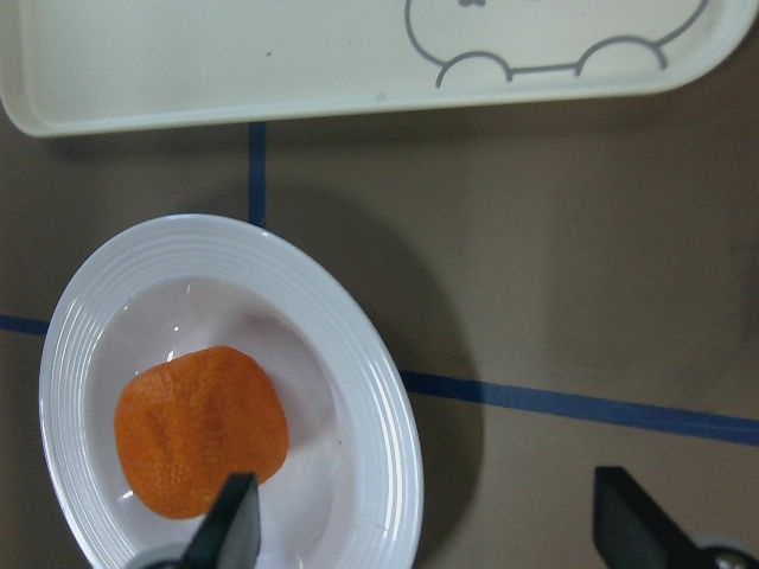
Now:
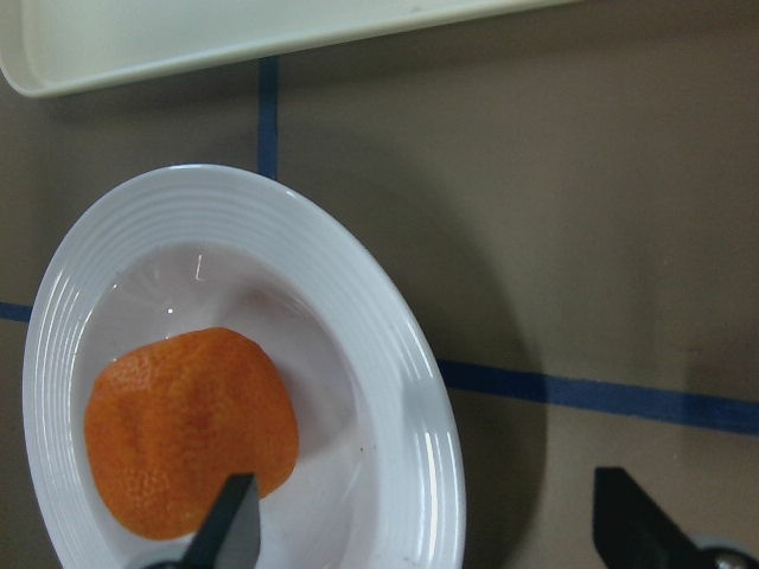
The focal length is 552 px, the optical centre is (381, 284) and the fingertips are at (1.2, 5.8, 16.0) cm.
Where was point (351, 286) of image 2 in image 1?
[332, 315]
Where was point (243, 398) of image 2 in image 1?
[246, 405]
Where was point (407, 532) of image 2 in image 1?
[379, 506]
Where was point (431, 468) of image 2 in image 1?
[397, 457]
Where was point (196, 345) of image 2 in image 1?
[207, 363]
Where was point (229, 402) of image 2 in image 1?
[236, 409]
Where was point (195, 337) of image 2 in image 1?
[205, 356]
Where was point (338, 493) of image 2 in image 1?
[321, 478]
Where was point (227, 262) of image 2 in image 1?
[225, 292]
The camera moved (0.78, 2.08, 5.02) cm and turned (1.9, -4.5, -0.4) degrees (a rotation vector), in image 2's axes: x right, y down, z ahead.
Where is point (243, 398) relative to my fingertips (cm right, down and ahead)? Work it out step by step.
Same point in image 1: (246, 405)
Lens distortion: small
With the camera's turn undone = (246, 405) rotated by (-1.9, 4.5, 0.4) degrees = (289, 421)
Parallax in x = 289 - 243 = 46 px
Pixels from centre = 289 - 381 = -92 px
Depth = (focal length · move right - pixels from centre · move ahead) / parallax = (552 · 0.78 - (-92) · 5.02) / 46 = (430.56 - (-461.84)) / 46 = 892.4 / 46 = 19.4 cm
Right of the camera = (x - centre x) · depth / focal length = (243 - 381) · 19.4 / 552 = -4.8 cm
Down from the camera = (y - centre y) · depth / focal length = (398 - 284) · 19.4 / 552 = 4.0 cm
Offset = (right, down, depth) - fingertips = (-4.8, 4.0, 19.4) - (1.2, 5.8, 16.0) = (-6.0, -1.8, 3.4) cm
If I closed now, would that point be between the fingertips? no
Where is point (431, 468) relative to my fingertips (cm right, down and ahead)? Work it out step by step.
Same point in image 1: (397, 457)
Lens distortion: small, but the point shifts too little to triangulate reliably
Estimated depth ≈ 17.2 cm
Right of the camera = (x - centre x) · depth / focal length = (431 - 381) · 17.2 / 552 = 1.6 cm
Down from the camera = (y - centre y) · depth / focal length = (468 - 284) · 17.2 / 552 = 5.7 cm
Offset = (right, down, depth) - fingertips = (1.6, 5.7, 17.2) - (1.2, 5.8, 16.0) = (0.4, -0.1, 1.2) cm
If I closed now, would that point be between the fingertips? maybe
